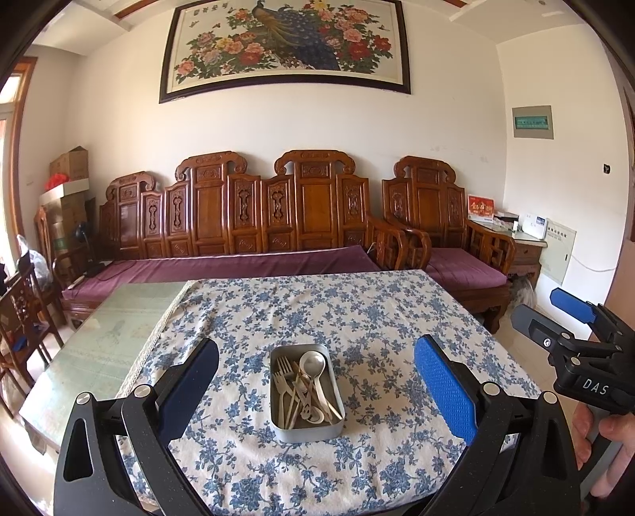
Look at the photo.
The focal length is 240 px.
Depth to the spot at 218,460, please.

Roughly 0.29 m.

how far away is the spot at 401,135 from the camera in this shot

Roughly 1.47 m.

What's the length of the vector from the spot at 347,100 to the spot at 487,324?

Roughly 1.76 m.

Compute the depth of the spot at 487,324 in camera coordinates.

Roughly 1.30 m.

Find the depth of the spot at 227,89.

Roughly 1.24 m.

